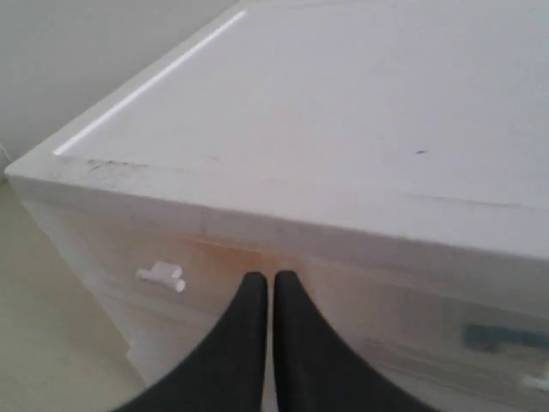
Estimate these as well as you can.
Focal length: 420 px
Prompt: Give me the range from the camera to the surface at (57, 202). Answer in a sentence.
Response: By my estimate, the surface at (57, 202) is 203 mm from the camera.

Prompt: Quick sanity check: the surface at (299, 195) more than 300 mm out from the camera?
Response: no

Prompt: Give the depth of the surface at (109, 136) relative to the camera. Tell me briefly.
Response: The depth of the surface at (109, 136) is 227 mm.

